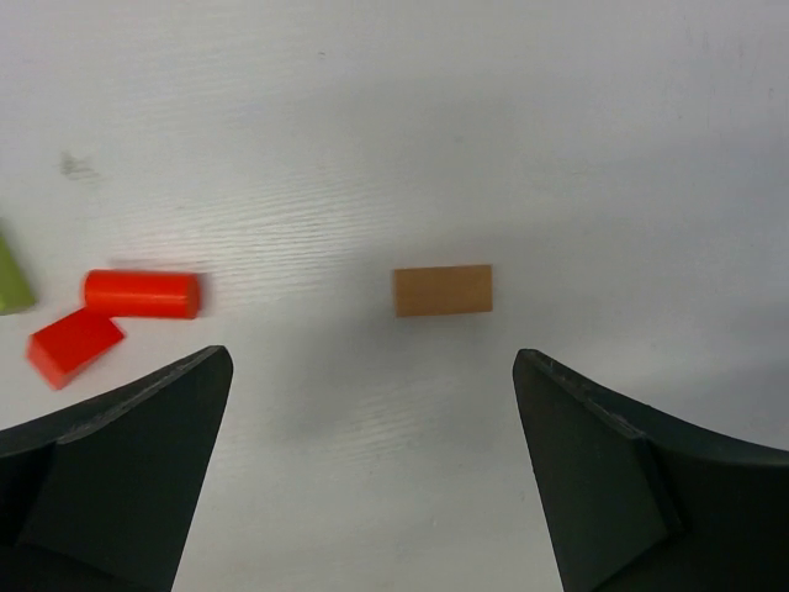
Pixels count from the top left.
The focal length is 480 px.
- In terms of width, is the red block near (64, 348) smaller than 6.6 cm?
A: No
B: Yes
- B
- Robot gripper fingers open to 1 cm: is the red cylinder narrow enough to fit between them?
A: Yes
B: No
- B
